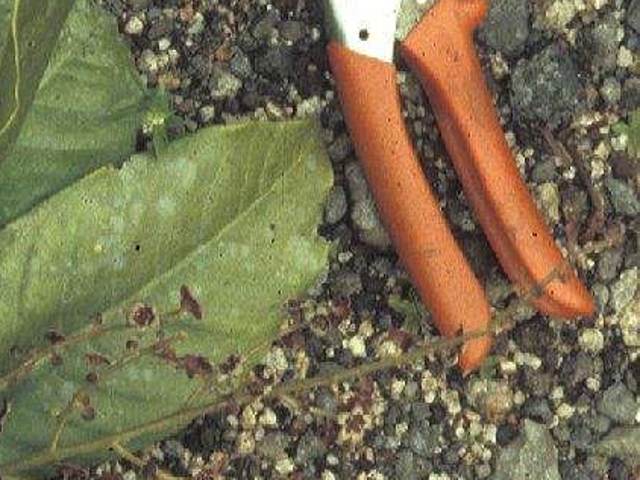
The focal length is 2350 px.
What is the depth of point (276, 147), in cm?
72.9
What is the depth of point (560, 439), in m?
0.815
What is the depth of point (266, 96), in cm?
80.0
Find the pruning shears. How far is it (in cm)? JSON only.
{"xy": [426, 35], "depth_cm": 76.9}
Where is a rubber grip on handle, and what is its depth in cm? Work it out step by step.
Pixel: (489, 156)
Opposite edges: (431, 8), (555, 317)
Span in the image = sqrt((555 - 431)^2 + (317 - 8)^2) = 333 px
Real span: about 11.0 cm
Depth = focal length * real span / span in the image = 2350 * 11.0 / 333 = 77.6 cm
